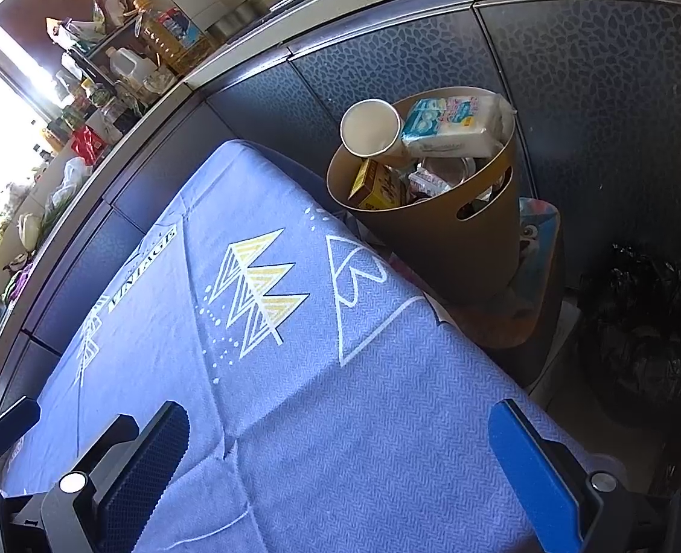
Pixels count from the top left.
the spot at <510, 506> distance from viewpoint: 124 millimeters
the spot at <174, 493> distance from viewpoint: 223 millimeters
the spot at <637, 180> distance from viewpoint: 375 millimeters
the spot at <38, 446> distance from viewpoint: 427 millimeters
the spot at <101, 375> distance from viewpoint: 380 millimeters
